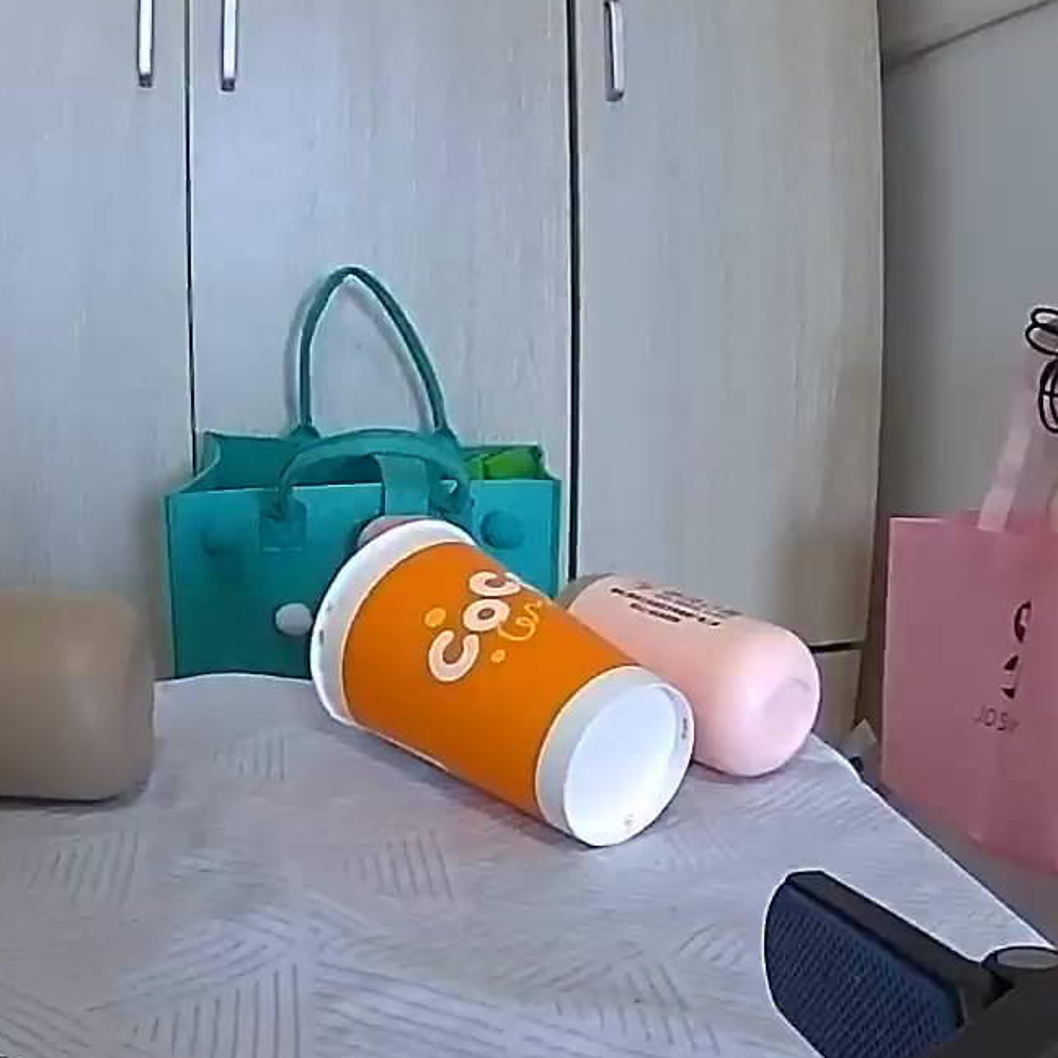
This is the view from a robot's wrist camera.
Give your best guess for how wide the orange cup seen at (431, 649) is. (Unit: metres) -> 0.069
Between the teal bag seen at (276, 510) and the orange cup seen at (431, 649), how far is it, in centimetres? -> 47.0
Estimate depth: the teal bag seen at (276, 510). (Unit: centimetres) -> 88.2
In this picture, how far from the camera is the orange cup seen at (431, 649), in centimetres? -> 42.9
